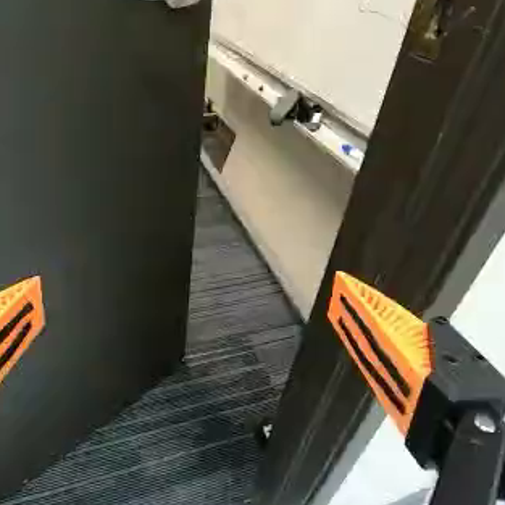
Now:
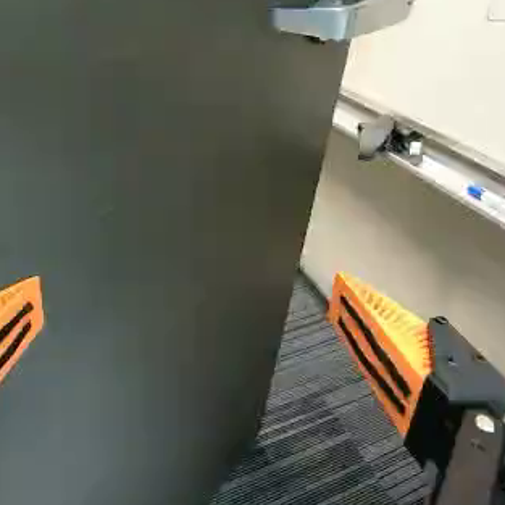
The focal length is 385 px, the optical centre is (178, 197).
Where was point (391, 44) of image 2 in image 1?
[306, 32]
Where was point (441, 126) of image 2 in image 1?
[334, 99]
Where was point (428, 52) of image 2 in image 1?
[327, 38]
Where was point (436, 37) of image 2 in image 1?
[331, 26]
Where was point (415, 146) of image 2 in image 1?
[316, 116]
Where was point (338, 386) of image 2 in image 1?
[264, 329]
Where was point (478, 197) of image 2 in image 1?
[347, 153]
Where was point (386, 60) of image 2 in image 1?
[303, 46]
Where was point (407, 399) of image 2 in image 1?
on the gripper
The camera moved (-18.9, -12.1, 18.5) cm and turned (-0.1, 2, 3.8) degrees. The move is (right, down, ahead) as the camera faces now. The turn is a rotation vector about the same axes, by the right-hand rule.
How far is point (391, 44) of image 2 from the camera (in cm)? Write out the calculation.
Match in image 1: (306, 32)
Lens distortion: small
Corrected for the turn = (306, 32) rotated by (0.1, -2, -3.8) degrees = (280, 25)
Disparity in x = 280 − 391 = -111 px
Pixels from centre = 280 − 178 = 102 px
Depth = (focal length × move right − pixels from centre × move ahead) / disparity = (385 × (-18.9) − 102 × 18.5) / (-111) = (-7276.5 − 1887) / (-111) = -9163.5 / (-111) = 82.6 cm
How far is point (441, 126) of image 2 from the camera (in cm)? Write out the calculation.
Match in image 1: (334, 99)
Lens distortion: small
Corrected for the turn = (334, 99) rotated by (0.1, -2, -3.8) degrees = (312, 90)
Disparity in x = 312 − 441 = -129 px
Pixels from centre = 312 − 178 = 134 px
Depth = (focal length × move right − pixels from centre × move ahead) / disparity = (385 × (-18.9) − 134 × 18.5) / (-129) = (-7276.5 − 2479) / (-129) = -9755.5 / (-129) = 75.6 cm
